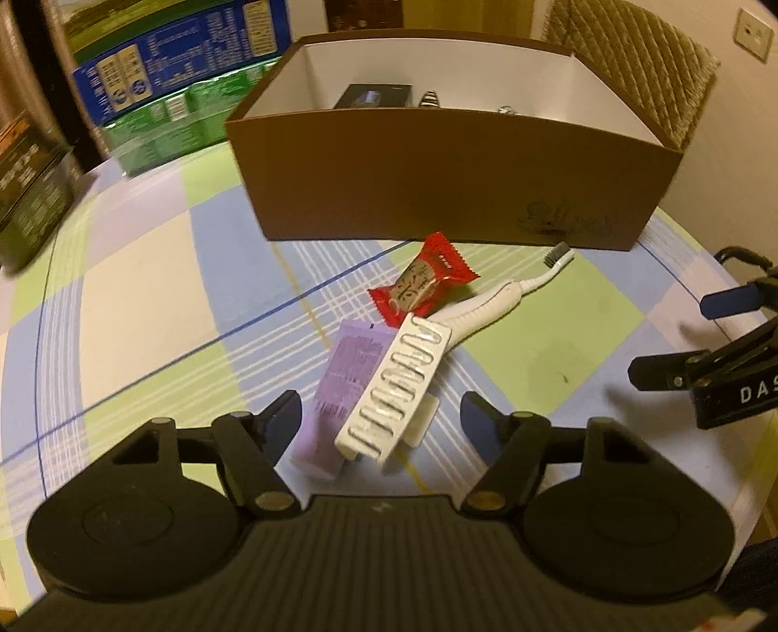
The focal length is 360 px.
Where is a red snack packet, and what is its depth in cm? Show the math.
Location: (423, 287)
Edge pixels: (382, 316), (458, 252)
Apparent span = sqrt((458 - 382)^2 + (316 - 252)^2) = 99 px
Physical span ≈ 6.8 cm
Distance = focal length * physical span / apparent span = 360 * 6.8 / 99 = 24.7 cm
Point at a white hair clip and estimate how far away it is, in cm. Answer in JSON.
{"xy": [397, 389], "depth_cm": 18.0}
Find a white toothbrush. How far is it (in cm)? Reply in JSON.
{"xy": [506, 297], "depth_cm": 24.4}
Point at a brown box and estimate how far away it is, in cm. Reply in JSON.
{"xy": [457, 180], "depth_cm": 23.7}
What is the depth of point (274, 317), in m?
0.26
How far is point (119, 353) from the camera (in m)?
0.24
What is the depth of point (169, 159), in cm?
39.4
